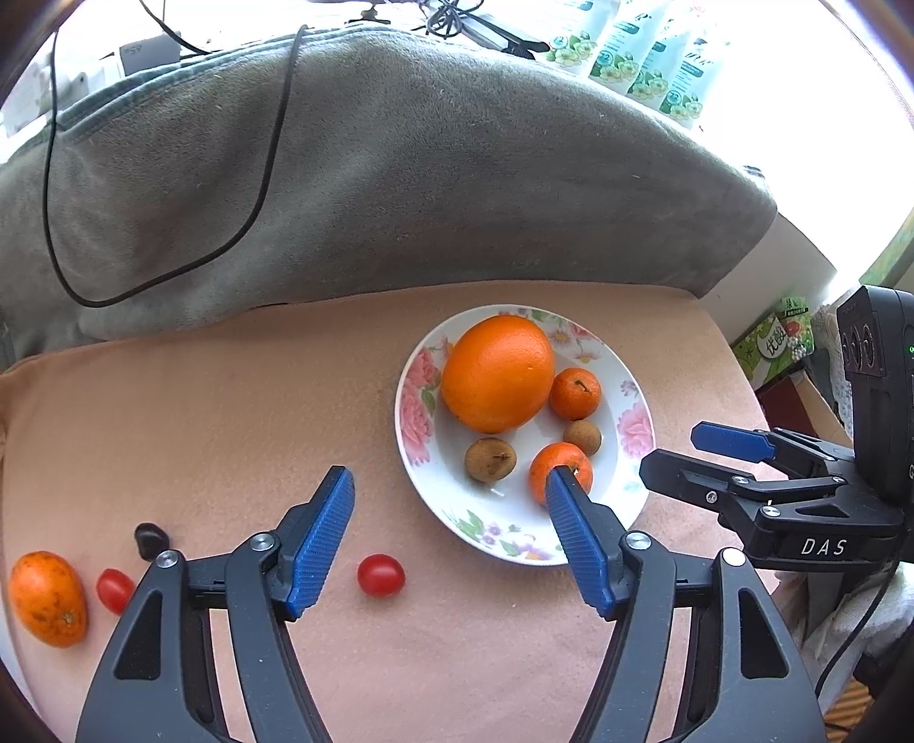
I'm wondering whether the brown fruit at (490, 460) is less wide than 50 millimetres. Reply YES or NO.
Answer:
YES
40 millimetres: is the orange at (496, 378) wider than that? Reply YES or NO.
Answer:
YES
Give the depth of the orange at (496, 378) relative to the camera.
Answer:
187 millimetres
As seen in the photo, which lies farther from the camera: the brown fruit at (490, 460) or the cherry tomato at (382, 576)?
Answer:
the brown fruit
